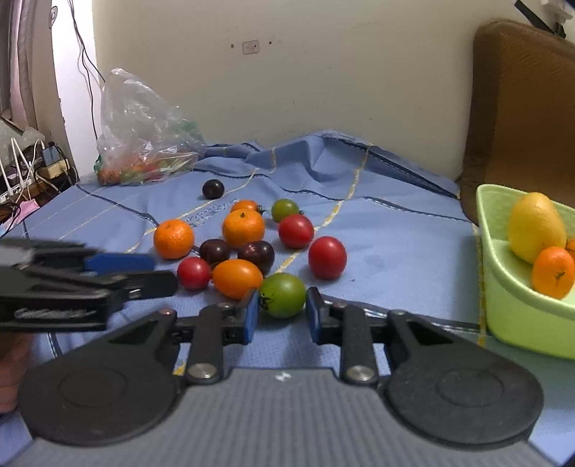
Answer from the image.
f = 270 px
(1) Which is at a greater distance from the camera, the blue cloth or the red tomato located at (326, 255)?
Solution: the blue cloth
(2) How much is the distance from the red tomato located at (326, 255) to the blue cloth located at (400, 222)? A rough figure will do. Say it as you would aloud.
Solution: twelve centimetres
(3) Tell me how wide the red tomato located at (326, 255) is. A rough figure will do. Say it as you would aloud.
Solution: three centimetres
